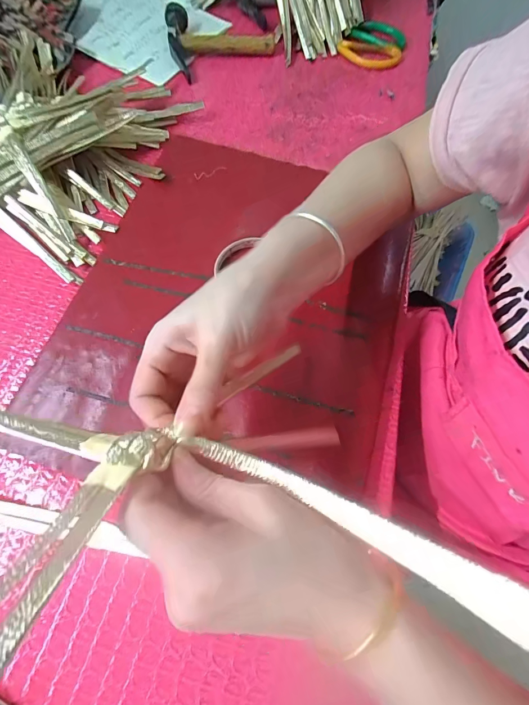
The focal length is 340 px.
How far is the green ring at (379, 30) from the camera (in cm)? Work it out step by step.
Endpoints: (352, 28), (406, 43)
Actual span ≈ 8.6 cm
Span in pixels = √((406 - 352)² + (43 - 28)²) = 56 px
Distance = focal length × actual span / span in pixels = 340 × 8.6 / 56 = 52.2 cm
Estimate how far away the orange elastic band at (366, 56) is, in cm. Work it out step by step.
Endpoints: (338, 50), (402, 59)
Actual span ≈ 9.6 cm
Span in pixels = √((402 - 338)² + (59 - 50)²) = 65 px
Distance = focal length × actual span / span in pixels = 340 × 9.6 / 65 = 50.2 cm
